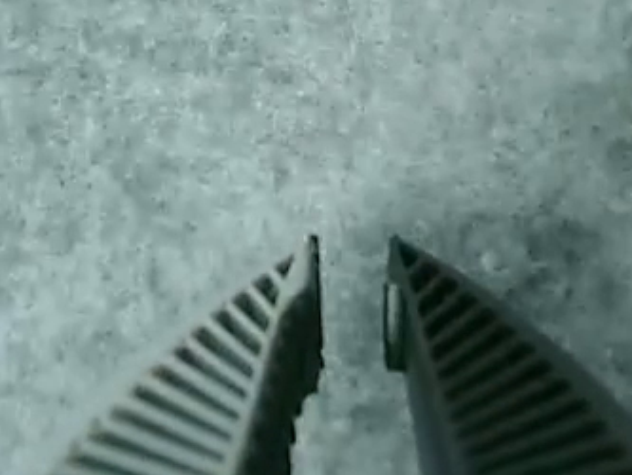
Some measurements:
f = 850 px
**What is the Euclidean distance between the spot at pixel (528, 358) and the spot at pixel (557, 204) in inches? A rough figure will do.**
2

**What's the depth of the spot at pixel (329, 276) in this frame in inches? A rough figure will do.**
6

**Is the spot at pixel (528, 358) nearer to the camera than the spot at pixel (557, 204), or the other way round?**
spot at pixel (528, 358)

**How far is the spot at pixel (272, 380) from where the picture was taken in inches? A rough figure will do.**
4

**In this picture, how far from the camera is the spot at pixel (148, 456) in inches? A rough figure will do.**
4

**Is the spot at pixel (160, 405) at less than 3 inches from the camera? Answer yes or no.**
No.

